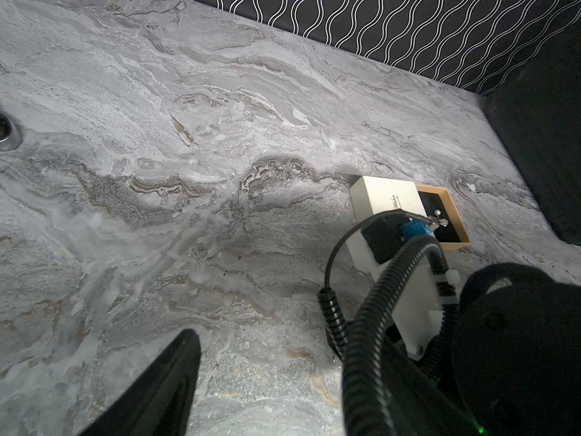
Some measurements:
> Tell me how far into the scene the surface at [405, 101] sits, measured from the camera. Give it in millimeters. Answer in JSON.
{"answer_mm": 533}
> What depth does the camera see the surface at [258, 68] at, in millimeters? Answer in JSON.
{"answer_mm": 405}
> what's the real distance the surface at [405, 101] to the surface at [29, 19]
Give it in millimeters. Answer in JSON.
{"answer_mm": 635}
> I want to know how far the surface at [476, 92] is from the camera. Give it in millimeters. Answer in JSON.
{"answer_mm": 725}
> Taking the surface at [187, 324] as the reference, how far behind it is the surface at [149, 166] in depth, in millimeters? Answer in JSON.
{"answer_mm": 45}
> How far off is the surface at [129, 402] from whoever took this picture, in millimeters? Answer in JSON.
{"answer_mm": 62}
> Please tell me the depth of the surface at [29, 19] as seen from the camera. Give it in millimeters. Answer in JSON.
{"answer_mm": 289}
